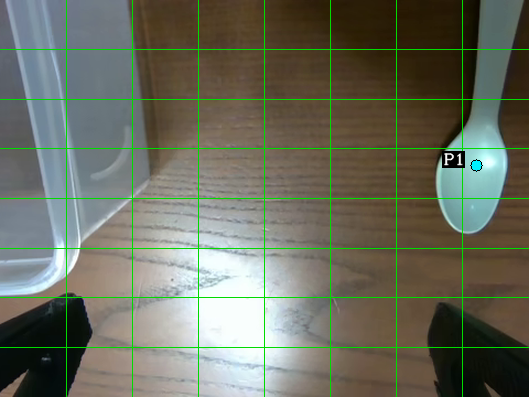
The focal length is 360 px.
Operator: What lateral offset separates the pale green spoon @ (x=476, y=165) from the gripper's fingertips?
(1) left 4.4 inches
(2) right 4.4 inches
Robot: 2
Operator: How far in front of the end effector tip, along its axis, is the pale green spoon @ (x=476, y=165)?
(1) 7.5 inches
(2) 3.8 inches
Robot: 2
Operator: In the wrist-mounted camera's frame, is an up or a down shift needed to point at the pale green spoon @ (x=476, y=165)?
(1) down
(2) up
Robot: 2
